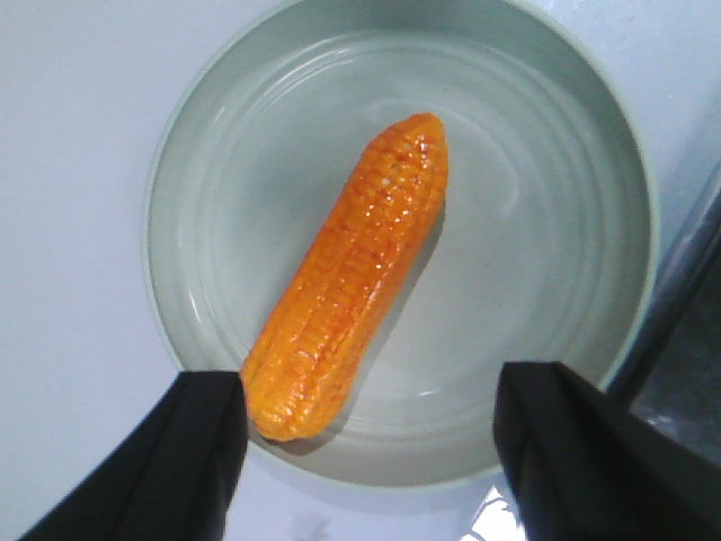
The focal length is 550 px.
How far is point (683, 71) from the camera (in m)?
0.217
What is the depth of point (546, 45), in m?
0.206
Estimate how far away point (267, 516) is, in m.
0.248
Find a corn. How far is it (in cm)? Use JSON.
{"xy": [348, 327], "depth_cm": 19.8}
